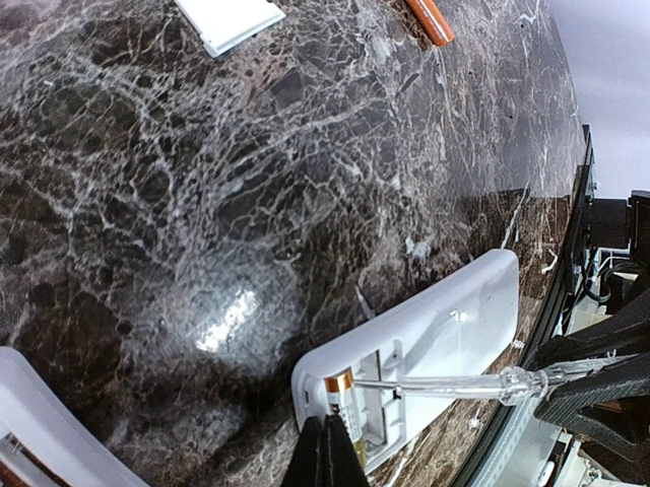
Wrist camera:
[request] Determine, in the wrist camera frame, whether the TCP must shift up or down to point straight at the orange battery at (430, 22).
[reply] Up
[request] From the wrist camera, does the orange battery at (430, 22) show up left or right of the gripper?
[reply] Right
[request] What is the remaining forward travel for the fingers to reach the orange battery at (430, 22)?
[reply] Approx. 0.090 meters
